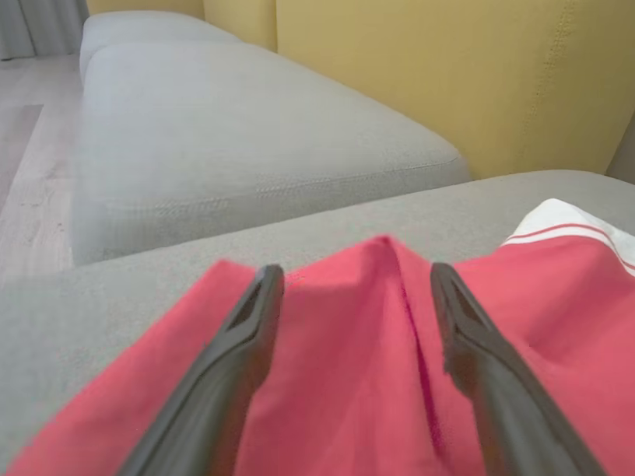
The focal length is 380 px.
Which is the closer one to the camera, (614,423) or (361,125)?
(614,423)

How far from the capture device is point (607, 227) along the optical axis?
248 millimetres

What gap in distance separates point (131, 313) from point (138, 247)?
21.3cm

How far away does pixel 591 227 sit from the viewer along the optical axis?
0.740 ft

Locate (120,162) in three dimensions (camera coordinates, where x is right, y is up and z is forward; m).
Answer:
(-0.238, 0.091, 0.485)

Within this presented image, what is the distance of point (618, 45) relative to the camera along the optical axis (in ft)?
1.737

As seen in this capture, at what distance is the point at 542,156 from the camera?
59.7 centimetres

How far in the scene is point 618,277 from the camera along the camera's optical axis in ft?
0.692

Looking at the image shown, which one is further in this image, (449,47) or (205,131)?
(449,47)

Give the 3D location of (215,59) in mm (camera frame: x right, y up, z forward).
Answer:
(-254, 448, 986)

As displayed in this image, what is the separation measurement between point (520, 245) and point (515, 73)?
452mm

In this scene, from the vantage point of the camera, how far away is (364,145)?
55.7 cm

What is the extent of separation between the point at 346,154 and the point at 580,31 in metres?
0.377

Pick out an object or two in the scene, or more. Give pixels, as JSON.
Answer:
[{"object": "garment", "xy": [355, 384]}]

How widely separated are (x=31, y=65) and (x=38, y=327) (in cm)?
317.2

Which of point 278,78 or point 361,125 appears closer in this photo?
point 361,125

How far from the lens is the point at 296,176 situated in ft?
1.599

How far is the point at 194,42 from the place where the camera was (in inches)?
47.68
